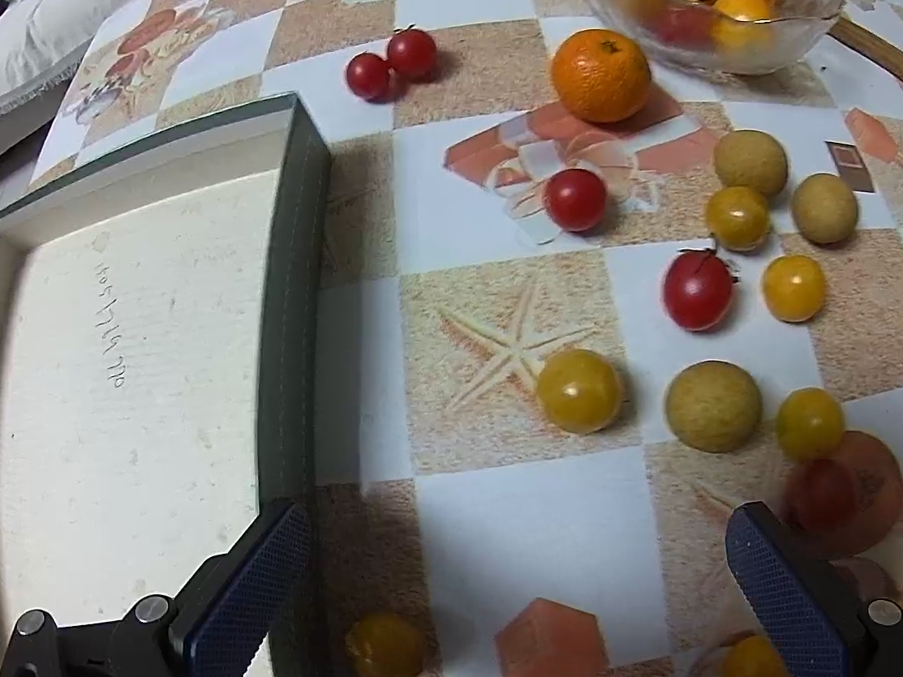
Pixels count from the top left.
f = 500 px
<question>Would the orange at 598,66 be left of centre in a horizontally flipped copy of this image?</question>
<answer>yes</answer>
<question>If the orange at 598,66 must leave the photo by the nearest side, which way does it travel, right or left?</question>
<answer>right</answer>
